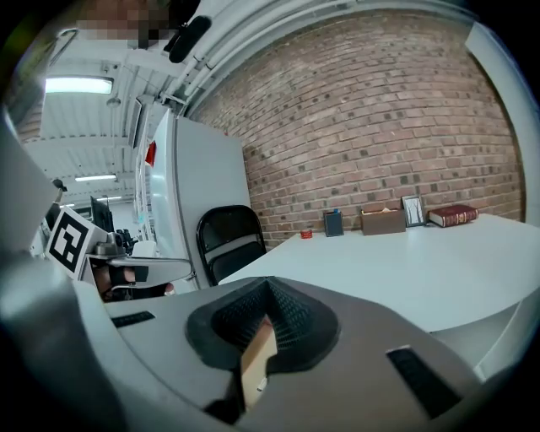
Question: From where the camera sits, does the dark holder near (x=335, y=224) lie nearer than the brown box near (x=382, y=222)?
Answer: nope

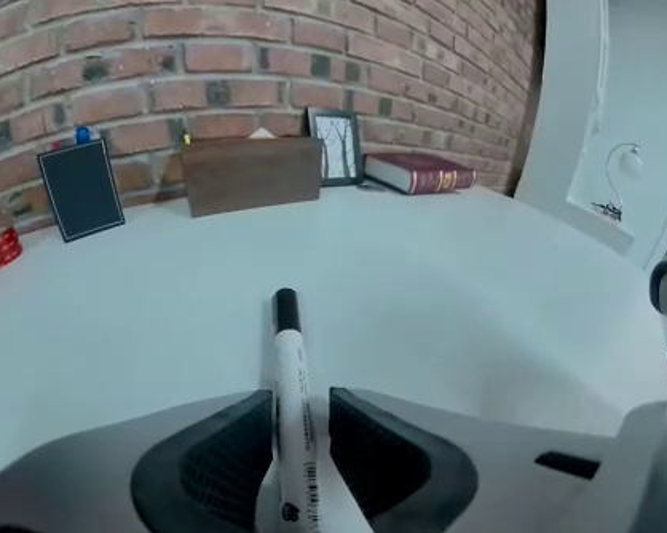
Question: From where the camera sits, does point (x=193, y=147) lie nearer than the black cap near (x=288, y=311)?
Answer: nope

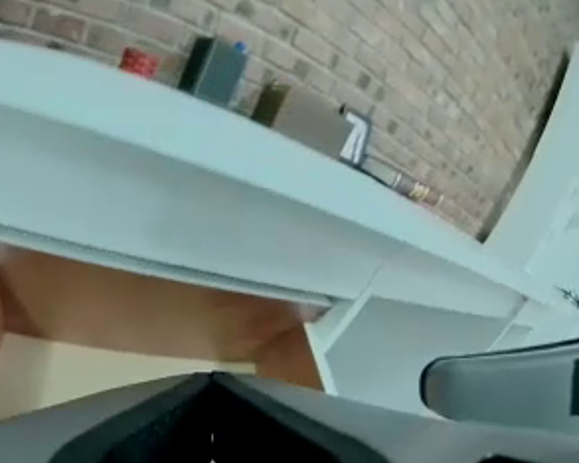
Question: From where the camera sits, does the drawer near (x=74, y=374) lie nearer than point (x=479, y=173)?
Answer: yep

